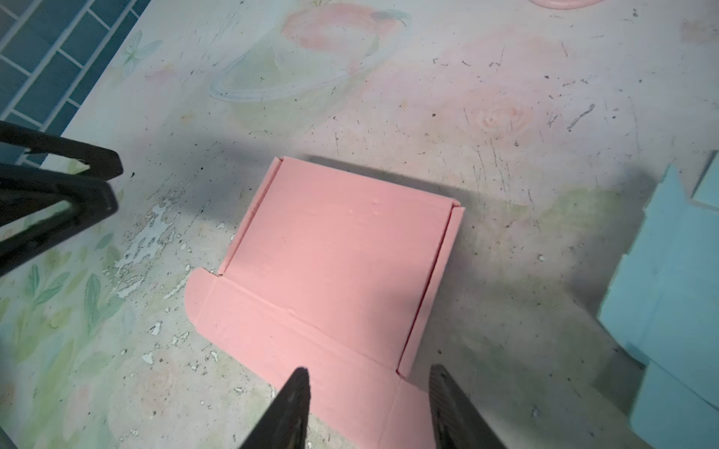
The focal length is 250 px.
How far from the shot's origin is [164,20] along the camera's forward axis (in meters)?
0.461

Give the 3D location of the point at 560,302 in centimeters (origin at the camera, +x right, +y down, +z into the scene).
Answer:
(12.6, 4.1, 16.4)

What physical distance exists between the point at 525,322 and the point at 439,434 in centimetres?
11.6

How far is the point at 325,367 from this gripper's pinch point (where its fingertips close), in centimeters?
6.6

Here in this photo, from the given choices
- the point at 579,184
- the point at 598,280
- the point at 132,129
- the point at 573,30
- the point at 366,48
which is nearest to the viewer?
the point at 598,280

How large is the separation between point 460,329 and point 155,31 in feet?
2.168

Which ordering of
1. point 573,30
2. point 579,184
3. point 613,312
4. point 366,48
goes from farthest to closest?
point 366,48 > point 573,30 > point 579,184 > point 613,312

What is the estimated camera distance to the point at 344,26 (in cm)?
31.3

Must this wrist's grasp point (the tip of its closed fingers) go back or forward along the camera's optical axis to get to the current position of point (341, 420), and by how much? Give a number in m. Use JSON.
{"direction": "forward", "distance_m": 0.047}

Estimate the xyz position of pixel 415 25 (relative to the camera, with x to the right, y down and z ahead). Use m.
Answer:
(0.054, -0.217, 0.280)

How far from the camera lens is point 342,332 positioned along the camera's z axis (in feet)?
0.508

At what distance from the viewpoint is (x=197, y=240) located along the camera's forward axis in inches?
10.58

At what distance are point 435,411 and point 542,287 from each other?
0.422ft

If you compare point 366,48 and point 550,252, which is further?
point 366,48

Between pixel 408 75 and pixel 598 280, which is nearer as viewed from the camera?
pixel 598 280

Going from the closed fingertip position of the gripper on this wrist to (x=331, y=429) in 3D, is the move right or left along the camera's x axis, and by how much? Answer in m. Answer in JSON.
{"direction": "left", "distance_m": 0.023}

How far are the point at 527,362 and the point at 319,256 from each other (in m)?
0.146

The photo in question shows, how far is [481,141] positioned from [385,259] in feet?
0.437

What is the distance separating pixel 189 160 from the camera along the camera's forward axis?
314 mm

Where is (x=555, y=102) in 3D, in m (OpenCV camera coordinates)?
(0.155, -0.102, 0.207)

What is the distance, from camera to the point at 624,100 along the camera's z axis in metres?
0.193

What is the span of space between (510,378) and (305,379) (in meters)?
0.136

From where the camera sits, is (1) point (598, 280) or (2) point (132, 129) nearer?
(1) point (598, 280)

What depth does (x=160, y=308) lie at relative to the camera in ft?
0.831

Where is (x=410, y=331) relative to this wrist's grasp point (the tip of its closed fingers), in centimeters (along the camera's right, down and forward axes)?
(2.7, 0.1, 5.0)

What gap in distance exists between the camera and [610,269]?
162mm

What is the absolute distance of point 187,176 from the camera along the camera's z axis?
30.7 centimetres
